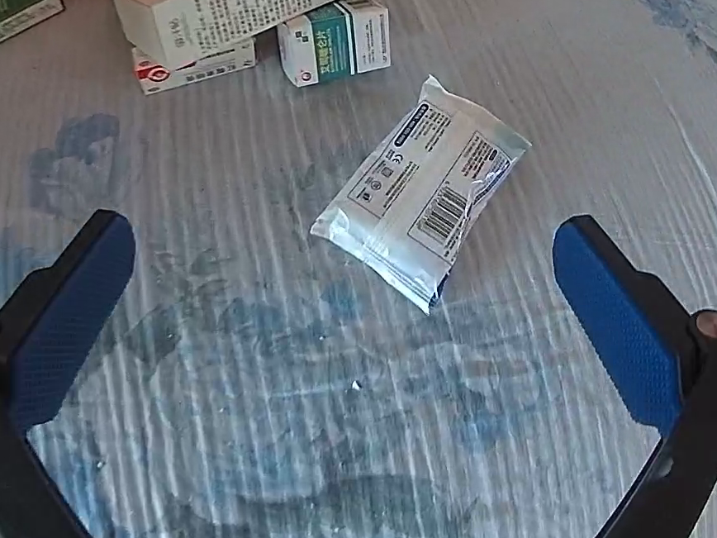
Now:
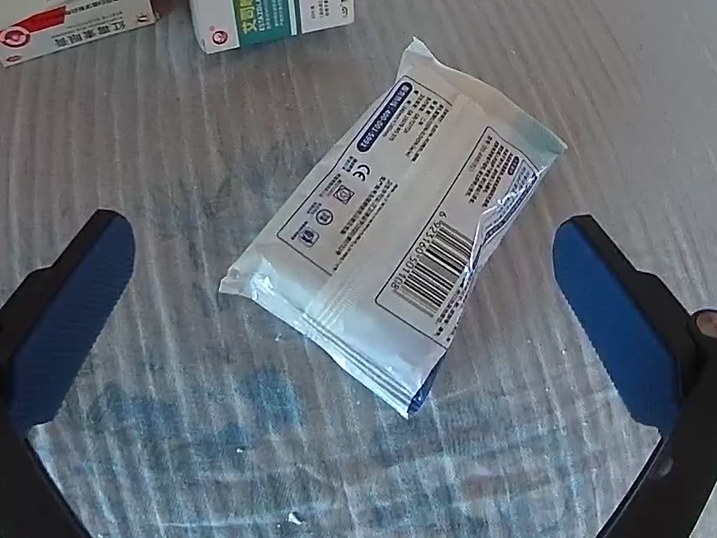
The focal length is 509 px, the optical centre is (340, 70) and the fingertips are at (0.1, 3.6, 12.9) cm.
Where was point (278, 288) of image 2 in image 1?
[348, 229]
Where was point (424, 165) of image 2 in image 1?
[435, 154]
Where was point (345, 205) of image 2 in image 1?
[388, 178]
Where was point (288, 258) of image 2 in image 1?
[354, 209]
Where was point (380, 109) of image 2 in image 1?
[408, 120]
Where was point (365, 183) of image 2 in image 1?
[400, 164]
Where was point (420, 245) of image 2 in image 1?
[433, 201]
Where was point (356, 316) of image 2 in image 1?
[396, 245]
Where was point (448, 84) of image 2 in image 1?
[451, 105]
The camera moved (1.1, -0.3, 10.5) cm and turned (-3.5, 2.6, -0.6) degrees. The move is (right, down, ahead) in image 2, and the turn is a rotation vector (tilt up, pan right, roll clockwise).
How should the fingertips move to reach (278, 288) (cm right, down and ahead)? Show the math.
Same point in image 1: (348, 229)
Lens distortion: too large to triangulate
Estimated depth ≈ 14.2 cm
Right of the camera ≈ -1.8 cm
Down from the camera ≈ 6.5 cm
From the fingertips = (right, down, depth) - fingertips = (-1.8, 6.5, 14.2) - (0.1, 3.6, 12.9) = (-1.9, 2.9, 1.3) cm
Would the fingertips close on that exact spot? no
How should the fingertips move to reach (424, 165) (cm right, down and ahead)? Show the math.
Same point in image 1: (435, 154)
Lens distortion: small
With the camera's turn undone = (435, 154) rotated by (3.5, -2.6, 0.6) degrees = (410, 123)
Shift in y = 123 - 165 = -42 px
Pixels from centre = 123 - 70 = 53 px
Depth = (focal length * move down - pixels from centre * move ahead) / shift = (509 * (-0.3) - 53 * 10.5) / (-42) = (-152.7 - 556.5) / (-42) = -709.2 / (-42) = 16.9 cm
Right of the camera = (x - centre x) * depth / focal length = (424 - 340) * 16.9 / 509 = 2.8 cm
Down from the camera = (y - centre y) * depth / focal length = (165 - 70) * 16.9 / 509 = 3.2 cm
From the fingertips = (right, down, depth) - fingertips = (2.8, 3.2, 16.9) - (0.1, 3.6, 12.9) = (2.7, -0.4, 4.0) cm
Would the fingertips close on that exact spot? no
